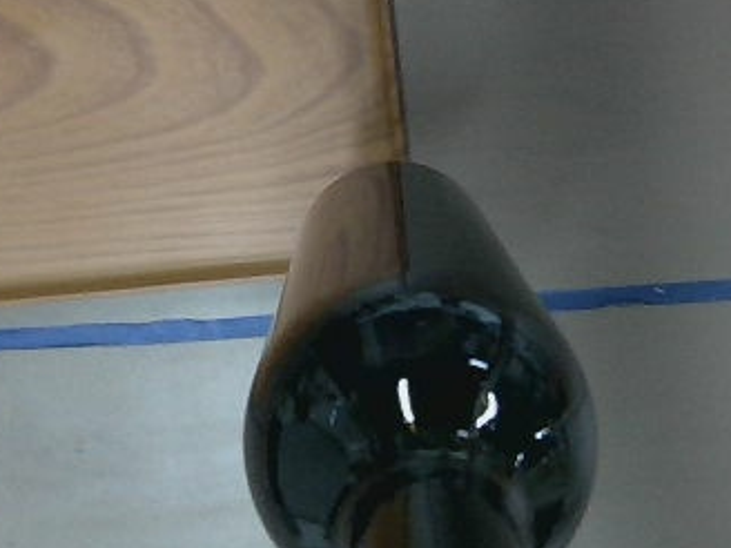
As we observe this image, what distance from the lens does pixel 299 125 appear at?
450 mm

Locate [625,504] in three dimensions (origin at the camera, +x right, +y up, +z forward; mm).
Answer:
(122, -109, 485)

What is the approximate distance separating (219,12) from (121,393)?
0.18 m

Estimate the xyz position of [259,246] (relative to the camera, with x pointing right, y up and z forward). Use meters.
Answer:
(-0.047, 0.012, 0.459)

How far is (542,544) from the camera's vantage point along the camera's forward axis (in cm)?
19.9

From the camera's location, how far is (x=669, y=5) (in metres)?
0.44

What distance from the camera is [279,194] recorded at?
0.46m

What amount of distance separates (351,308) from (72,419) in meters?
0.31

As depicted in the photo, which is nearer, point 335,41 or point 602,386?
point 335,41

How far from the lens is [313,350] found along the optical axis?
0.663 ft

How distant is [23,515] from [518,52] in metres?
0.31

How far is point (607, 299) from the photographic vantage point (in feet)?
1.53

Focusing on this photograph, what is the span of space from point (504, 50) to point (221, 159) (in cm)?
13.2

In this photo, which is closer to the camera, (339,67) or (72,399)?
(339,67)

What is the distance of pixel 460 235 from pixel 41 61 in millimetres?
270

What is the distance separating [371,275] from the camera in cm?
21.5

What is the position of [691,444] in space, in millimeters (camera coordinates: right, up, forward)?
(152, -79, 480)

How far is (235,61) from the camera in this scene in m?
0.45

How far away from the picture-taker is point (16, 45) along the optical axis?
444 millimetres

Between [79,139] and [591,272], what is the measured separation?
23.5 centimetres

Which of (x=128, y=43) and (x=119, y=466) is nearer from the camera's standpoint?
(x=128, y=43)
